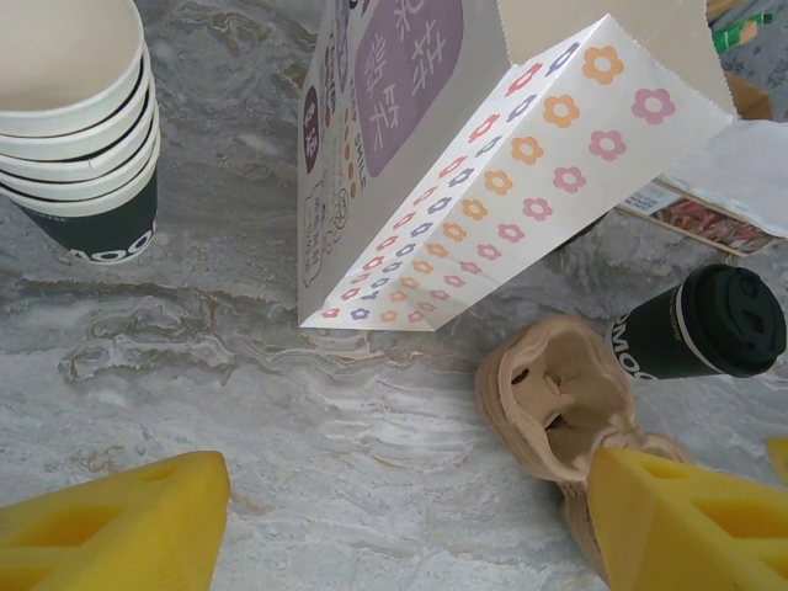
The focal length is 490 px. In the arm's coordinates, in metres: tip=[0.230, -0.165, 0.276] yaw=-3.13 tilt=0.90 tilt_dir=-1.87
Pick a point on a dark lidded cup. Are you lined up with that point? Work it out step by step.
Dark lidded cup: pixel (702, 326)
Spot straight below the gripper: (267, 489)
Gap right in the image ≈ 0.287 m
Gap up in the image ≈ 0.111 m
Image right, in the arm's axes = (cos(yaw), sin(yaw)) = (cos(-3.13), sin(-3.13)) = (-1.000, -0.012)
Image up, in the arm's axes = (-sin(yaw), cos(yaw)) = (0.012, -1.000)
Move = gap right × image right + gap up × image up = 0.287 × (-1.000, -0.012) + 0.111 × (0.012, -1.000) = (-0.286, -0.114) m
Goal = tip + move = (0.230, -0.165) + (-0.286, -0.114) = (-0.056, -0.279) m
Length of the move = √((-0.286)² + (-0.114)²) = 0.308 m
Lined up (within 0.02 m)? 0.308 ≥ 0.02, so no
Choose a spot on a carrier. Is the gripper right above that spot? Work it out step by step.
Carrier: pixel (554, 394)
Spot straight below the gripper: (267, 489)
Gap right in the image ≈ 0.213 m
Gap up in the image ≈ 0.072 m
Image right, in the arm's axes = (cos(yaw), sin(yaw)) = (cos(-3.13), sin(-3.13)) = (-1.000, -0.012)
Image up, in the arm's axes = (-sin(yaw), cos(yaw)) = (0.012, -1.000)
Move = gap right × image right + gap up × image up = 0.213 × (-1.000, -0.012) + 0.072 × (0.012, -1.000) = (-0.212, -0.075) m
Goal = tip + move = (0.230, -0.165) + (-0.212, -0.075) = (0.018, -0.240) m
Length of the move = √((-0.212)² + (-0.075)²) = 0.225 m
Lined up (within 0.02 m)? 0.225 ≥ 0.02, so no
